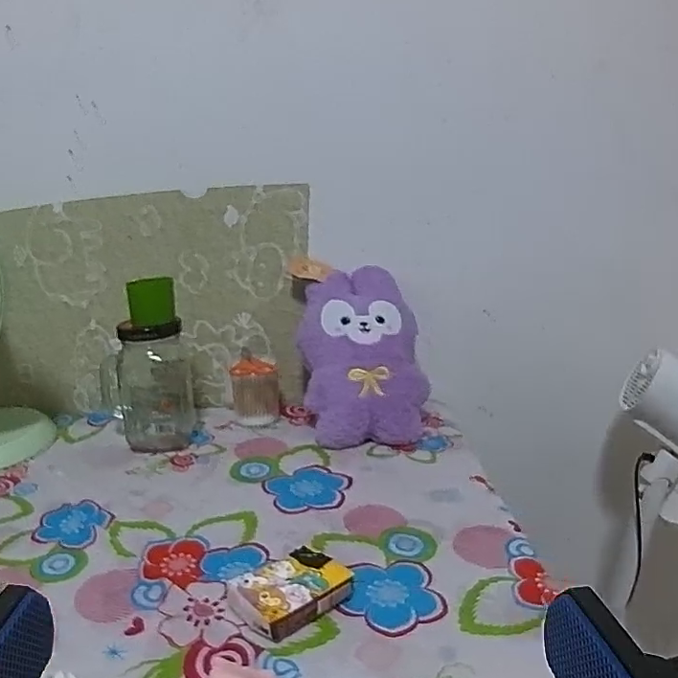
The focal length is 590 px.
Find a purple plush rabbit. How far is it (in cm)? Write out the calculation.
Position in the image: (370, 391)
Opposite edges: (306, 364), (413, 352)
Size in the image = sqrt((413 - 306)**2 + (364 - 352)**2) = 108 px
Actual size ~ 12.1 cm
Depth = focal length * actual size / size in the image = 590 * 12.1 / 108 = 66.1 cm
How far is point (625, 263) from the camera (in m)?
0.720
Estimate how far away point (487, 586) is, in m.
0.403
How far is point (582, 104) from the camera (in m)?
0.639
